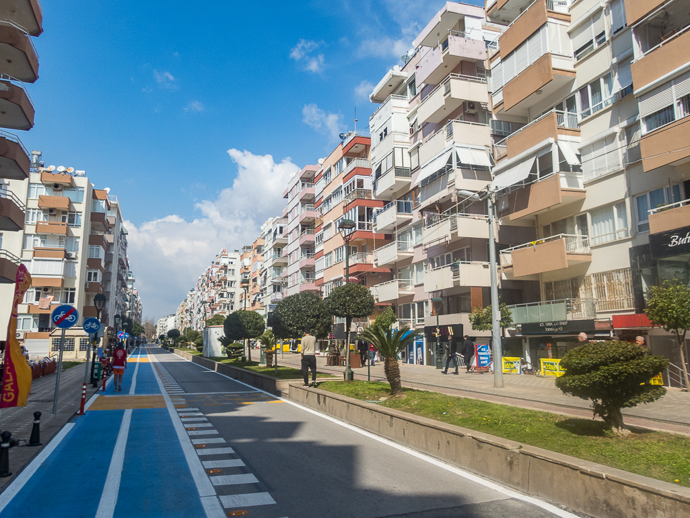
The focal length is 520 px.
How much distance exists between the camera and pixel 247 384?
75.9ft

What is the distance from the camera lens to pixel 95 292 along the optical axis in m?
60.5

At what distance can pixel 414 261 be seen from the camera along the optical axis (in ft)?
123

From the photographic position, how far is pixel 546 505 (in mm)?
5898

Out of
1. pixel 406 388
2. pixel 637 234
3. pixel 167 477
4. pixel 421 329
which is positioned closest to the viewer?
pixel 167 477

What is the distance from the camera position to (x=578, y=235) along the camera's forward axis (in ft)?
77.2

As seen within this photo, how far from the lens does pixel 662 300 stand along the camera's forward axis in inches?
624

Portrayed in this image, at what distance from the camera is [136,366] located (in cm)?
4019

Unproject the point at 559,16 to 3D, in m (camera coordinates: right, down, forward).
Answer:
(10.39, -11.77, 25.19)

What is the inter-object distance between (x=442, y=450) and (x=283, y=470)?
8.21 feet

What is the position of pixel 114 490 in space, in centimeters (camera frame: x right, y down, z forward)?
(-290, 291, 653)

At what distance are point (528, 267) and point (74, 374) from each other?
26434 mm

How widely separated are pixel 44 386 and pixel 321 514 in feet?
67.3

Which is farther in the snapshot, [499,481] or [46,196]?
[46,196]

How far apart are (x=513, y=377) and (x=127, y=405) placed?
15312mm

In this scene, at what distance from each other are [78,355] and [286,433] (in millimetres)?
55601

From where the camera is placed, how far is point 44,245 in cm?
5569

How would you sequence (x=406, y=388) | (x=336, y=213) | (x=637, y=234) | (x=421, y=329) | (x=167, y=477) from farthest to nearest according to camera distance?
(x=336, y=213) → (x=421, y=329) → (x=637, y=234) → (x=406, y=388) → (x=167, y=477)

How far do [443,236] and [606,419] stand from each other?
24006mm

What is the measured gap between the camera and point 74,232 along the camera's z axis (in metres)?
58.0

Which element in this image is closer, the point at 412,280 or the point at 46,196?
the point at 412,280

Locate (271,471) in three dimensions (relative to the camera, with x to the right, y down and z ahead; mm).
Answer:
(-1060, 3062, 7492)

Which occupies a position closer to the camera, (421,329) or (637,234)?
(637,234)
